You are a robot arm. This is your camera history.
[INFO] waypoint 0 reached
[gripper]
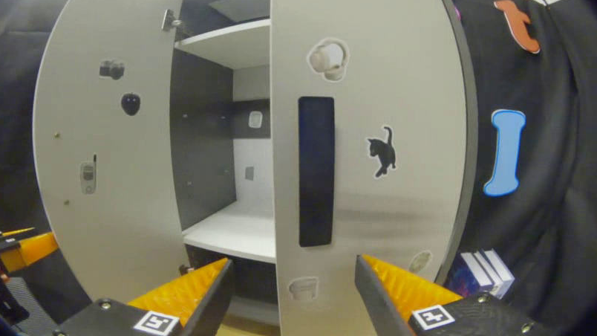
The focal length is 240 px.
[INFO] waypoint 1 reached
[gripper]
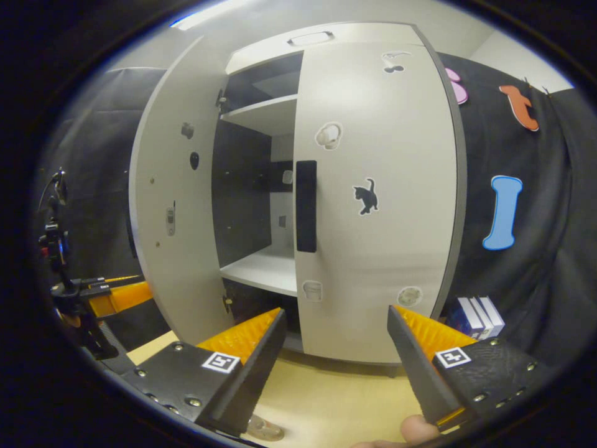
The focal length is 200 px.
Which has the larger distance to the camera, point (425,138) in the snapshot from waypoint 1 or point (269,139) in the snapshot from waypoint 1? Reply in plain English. Comparing point (425,138) in the snapshot from waypoint 1 with point (269,139) in the snapshot from waypoint 1, the object at greater depth is point (269,139) in the snapshot from waypoint 1.
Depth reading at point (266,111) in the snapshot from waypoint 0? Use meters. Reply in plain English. The range from the camera to point (266,111) in the snapshot from waypoint 0 is 0.653 m.
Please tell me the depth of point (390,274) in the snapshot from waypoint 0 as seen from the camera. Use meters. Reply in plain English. Seen from the camera, point (390,274) in the snapshot from waypoint 0 lies at a depth of 0.119 m.
